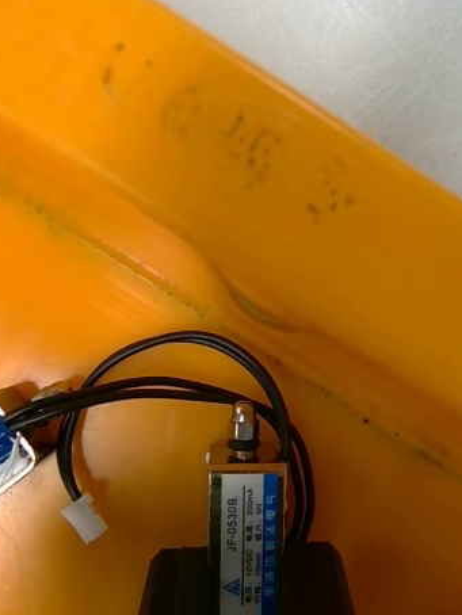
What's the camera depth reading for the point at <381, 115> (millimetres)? 113 millimeters
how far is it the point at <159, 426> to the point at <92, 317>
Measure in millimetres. 26 millimeters
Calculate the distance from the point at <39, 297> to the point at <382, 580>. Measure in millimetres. 91 millimeters
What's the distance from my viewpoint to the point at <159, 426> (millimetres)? 108 millimeters
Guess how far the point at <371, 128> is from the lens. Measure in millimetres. 113 millimeters
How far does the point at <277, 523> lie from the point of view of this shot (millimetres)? 93 millimeters
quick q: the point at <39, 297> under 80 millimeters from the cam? no
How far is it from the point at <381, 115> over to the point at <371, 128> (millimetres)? 3 millimeters
